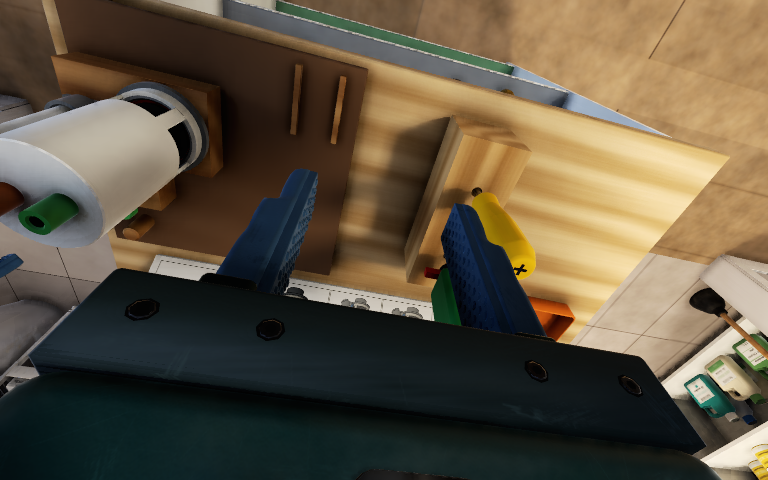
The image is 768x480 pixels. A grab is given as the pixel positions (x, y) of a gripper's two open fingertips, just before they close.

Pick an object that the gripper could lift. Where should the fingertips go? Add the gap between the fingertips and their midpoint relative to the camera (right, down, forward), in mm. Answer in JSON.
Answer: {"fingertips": [[283, 96], [311, 102]], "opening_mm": 28, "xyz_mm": [-90, -146, 350]}

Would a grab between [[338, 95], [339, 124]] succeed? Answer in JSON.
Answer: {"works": false, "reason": "too_narrow"}

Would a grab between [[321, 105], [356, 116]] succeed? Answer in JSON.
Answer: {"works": true}

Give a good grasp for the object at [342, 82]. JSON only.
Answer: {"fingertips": [[325, 107], [352, 113]]}

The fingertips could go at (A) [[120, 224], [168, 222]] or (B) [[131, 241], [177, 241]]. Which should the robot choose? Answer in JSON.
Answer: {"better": "A", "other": "misses"}

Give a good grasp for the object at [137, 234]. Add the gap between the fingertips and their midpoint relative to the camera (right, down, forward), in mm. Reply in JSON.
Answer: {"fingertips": [[129, 211], [158, 233]], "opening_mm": 41, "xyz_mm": [-307, -22, 431]}

